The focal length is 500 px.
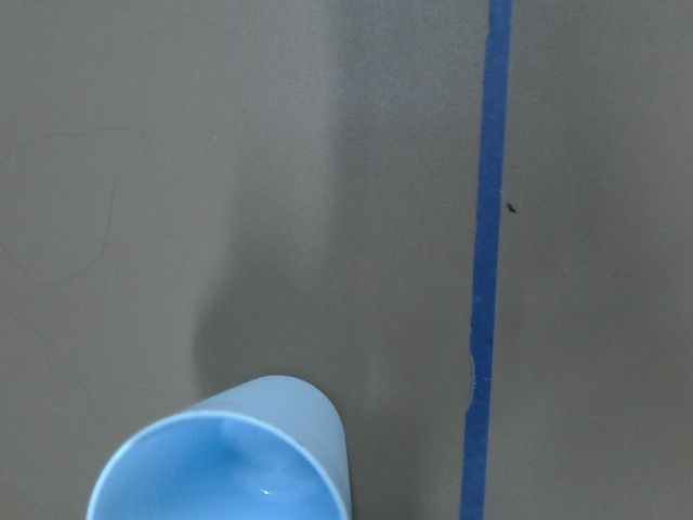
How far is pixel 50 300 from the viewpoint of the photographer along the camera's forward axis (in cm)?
23.7

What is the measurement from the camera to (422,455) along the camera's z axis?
22.4 centimetres

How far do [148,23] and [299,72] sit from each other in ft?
0.24

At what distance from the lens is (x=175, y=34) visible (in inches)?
8.94

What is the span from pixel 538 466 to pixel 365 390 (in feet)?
0.27

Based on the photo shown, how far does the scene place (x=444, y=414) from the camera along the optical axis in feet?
0.73

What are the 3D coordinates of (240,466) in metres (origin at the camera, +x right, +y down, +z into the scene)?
(-0.047, 0.092, 0.220)

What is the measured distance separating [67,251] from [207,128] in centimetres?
8.9

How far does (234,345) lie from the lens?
0.23 m

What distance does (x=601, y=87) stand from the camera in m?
0.21

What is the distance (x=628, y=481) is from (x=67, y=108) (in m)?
0.30

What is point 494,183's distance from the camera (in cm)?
21.7

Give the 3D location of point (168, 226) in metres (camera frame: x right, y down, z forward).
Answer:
(-0.082, -0.014, 0.231)

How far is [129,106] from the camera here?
0.23m

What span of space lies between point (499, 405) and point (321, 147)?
139 mm

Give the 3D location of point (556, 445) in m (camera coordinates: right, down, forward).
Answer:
(0.092, 0.082, 0.219)

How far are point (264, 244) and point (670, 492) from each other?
0.21m

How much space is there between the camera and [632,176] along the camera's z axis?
212 mm
